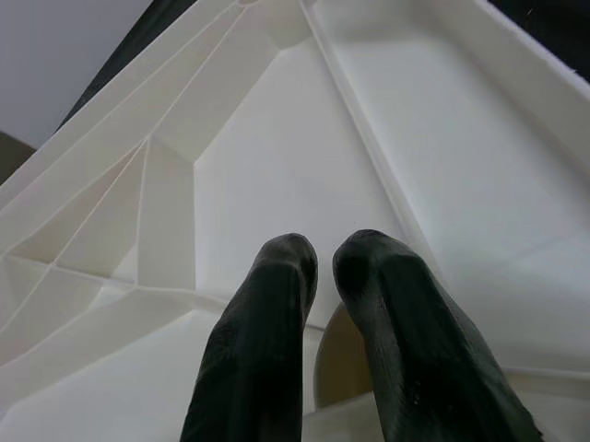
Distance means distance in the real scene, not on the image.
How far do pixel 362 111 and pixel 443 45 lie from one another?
4.7 centimetres

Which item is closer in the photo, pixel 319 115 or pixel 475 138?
pixel 475 138

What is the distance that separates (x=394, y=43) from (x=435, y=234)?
0.328 feet

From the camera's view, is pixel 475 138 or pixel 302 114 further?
pixel 302 114

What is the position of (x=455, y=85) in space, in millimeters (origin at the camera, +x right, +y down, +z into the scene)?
(67, -58, 159)

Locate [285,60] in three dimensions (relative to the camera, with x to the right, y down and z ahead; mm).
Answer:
(-8, -101, 236)

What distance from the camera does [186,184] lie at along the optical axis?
0.792ft

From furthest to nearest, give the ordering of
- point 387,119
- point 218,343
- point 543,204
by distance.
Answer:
1. point 387,119
2. point 543,204
3. point 218,343

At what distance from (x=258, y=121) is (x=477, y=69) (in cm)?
12.9

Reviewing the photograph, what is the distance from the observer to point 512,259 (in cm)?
13.0

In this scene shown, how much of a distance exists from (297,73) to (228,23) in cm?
5.0

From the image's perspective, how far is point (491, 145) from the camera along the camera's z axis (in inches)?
5.68

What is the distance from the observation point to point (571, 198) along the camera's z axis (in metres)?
0.12

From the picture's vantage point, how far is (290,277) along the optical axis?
0.07 m

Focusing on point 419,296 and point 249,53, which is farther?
point 249,53

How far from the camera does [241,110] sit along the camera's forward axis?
0.25 m

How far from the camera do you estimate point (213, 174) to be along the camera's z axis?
239mm

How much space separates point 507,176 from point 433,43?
3.03 inches

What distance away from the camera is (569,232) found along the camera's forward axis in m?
0.12

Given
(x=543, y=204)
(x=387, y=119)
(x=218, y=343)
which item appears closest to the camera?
(x=218, y=343)

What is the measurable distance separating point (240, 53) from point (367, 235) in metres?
0.18

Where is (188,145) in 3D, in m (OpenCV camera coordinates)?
(-0.073, -0.050, 0.249)

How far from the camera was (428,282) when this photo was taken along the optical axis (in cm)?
6.8
